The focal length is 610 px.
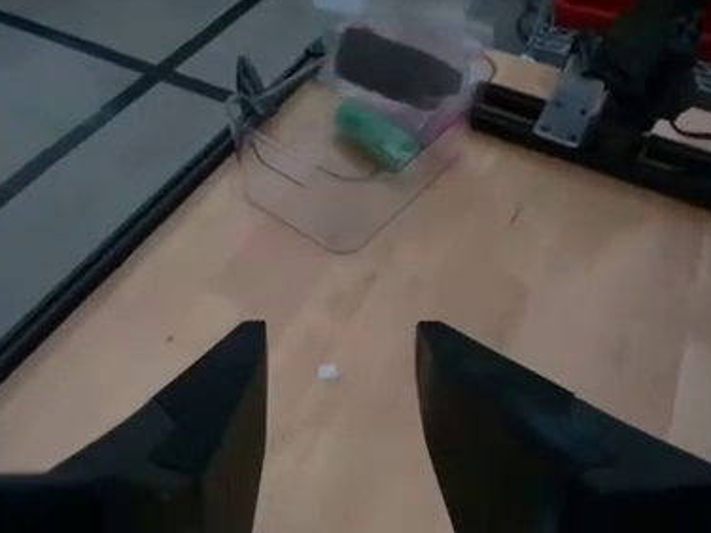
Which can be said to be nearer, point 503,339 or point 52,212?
point 503,339

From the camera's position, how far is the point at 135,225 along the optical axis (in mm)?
563

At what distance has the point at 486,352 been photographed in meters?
0.093

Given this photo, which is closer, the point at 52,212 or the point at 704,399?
the point at 704,399

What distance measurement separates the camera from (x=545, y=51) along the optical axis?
2.072m

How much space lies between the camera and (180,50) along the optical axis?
2.294m

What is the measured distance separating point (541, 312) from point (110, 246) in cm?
39.6

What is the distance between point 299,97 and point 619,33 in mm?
349

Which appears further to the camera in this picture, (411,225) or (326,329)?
(411,225)

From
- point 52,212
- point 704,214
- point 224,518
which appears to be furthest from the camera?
point 52,212

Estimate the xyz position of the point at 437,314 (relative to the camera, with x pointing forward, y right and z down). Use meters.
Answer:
(0.556, 0.071, 0.042)

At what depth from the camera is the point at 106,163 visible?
183.8 centimetres

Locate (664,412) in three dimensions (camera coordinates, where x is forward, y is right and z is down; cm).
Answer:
(52.0, 24.4, 11.6)

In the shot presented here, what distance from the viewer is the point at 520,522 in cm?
7.2

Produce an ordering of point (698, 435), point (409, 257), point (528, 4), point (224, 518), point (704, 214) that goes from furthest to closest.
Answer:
point (528, 4) → point (704, 214) → point (409, 257) → point (698, 435) → point (224, 518)

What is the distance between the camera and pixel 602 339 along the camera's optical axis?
56.0 centimetres

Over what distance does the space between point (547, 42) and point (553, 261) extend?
1669mm

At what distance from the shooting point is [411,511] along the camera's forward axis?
44.4 cm

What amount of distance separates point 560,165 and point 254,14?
2144 millimetres

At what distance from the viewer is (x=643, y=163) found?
0.695 metres

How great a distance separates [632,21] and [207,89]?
5.839 feet

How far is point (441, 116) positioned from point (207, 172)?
0.250 metres

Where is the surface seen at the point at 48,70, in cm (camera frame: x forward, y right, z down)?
(213.4, -114.2, -72.8)
